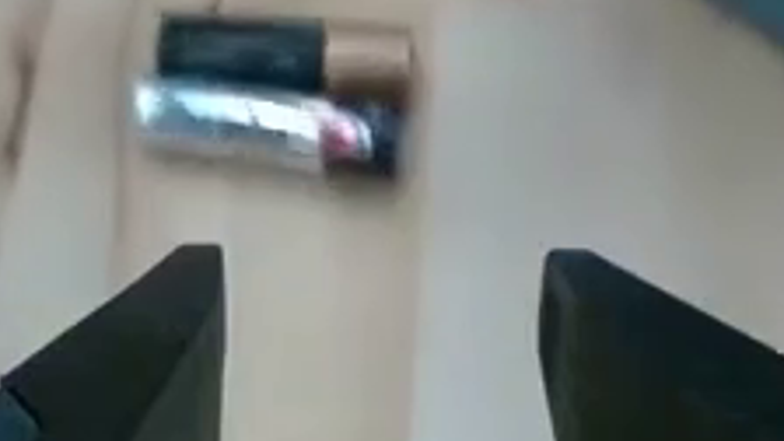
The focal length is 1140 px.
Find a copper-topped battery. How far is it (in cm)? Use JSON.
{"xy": [299, 54], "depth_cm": 21.1}
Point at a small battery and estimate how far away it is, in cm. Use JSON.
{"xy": [208, 120], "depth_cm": 20.7}
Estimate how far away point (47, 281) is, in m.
0.201
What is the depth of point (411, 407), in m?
0.186
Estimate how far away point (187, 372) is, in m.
0.081
